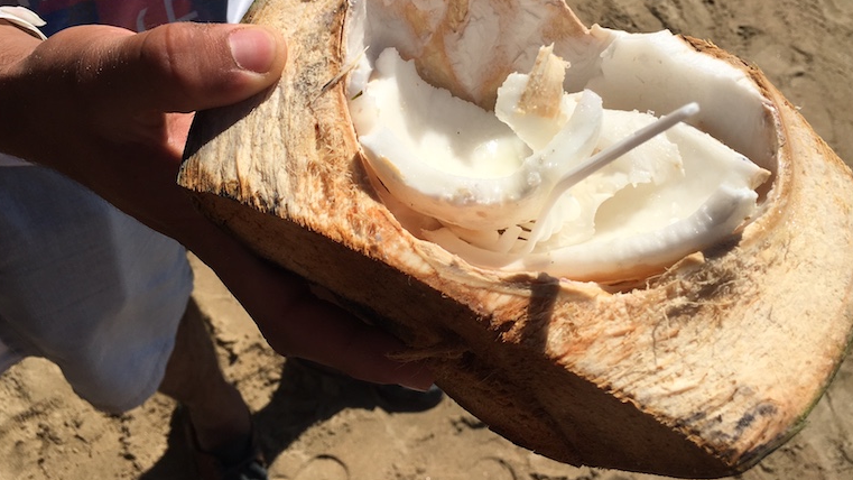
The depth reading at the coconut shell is 12 in.
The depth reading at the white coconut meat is 14 in.
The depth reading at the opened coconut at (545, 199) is 13 in.
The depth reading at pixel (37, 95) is 14 in.
